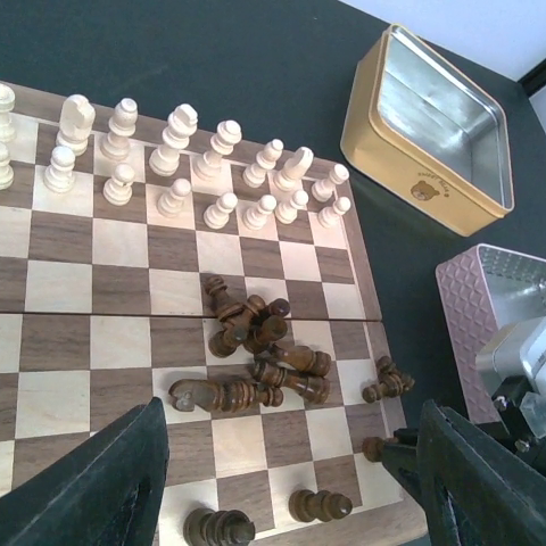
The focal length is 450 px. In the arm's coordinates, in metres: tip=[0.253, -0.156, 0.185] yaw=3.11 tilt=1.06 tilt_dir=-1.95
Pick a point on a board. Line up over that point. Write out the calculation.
Board: pixel (33, 369)
Going straight down, the gripper lands at: (128, 480)
Error right in the picture ≈ -0.053 m
Error up in the picture ≈ 0.045 m
Picture right, in the arm's axes = (cos(yaw), sin(yaw)) = (cos(3.11), sin(3.11)) = (-1.000, 0.032)
Picture up, in the arm's axes = (-sin(yaw), cos(yaw)) = (-0.032, -1.000)
Move = error right · picture right + error up · picture up = -0.053 · (-1.000, 0.032) + 0.045 · (-0.032, -1.000) = (0.052, -0.047) m
Goal = tip + move = (0.253, -0.156) + (0.052, -0.047) = (0.305, -0.203) m
Distance to move = √(0.052² + (-0.047)²) = 0.070 m
Lined up to begin with (within 0.02 m)? 0.070 ≥ 0.02, so no
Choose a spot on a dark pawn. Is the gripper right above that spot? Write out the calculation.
Dark pawn: pixel (324, 505)
Going straight down, the gripper lands at: (128, 480)
Error right in the picture ≈ 0.091 m
Error up in the picture ≈ -0.008 m
Picture right, in the arm's axes = (cos(yaw), sin(yaw)) = (cos(3.11), sin(3.11)) = (-1.000, 0.032)
Picture up, in the arm's axes = (-sin(yaw), cos(yaw)) = (-0.032, -1.000)
Move = error right · picture right + error up · picture up = 0.091 · (-1.000, 0.032) + (-0.008) · (-0.032, -1.000) = (-0.091, 0.011) m
Goal = tip + move = (0.253, -0.156) + (-0.091, 0.011) = (0.162, -0.145) m
Distance to move = √((-0.091)² + 0.011²) = 0.092 m
Lined up (within 0.02 m)? 0.092 ≥ 0.02, so no
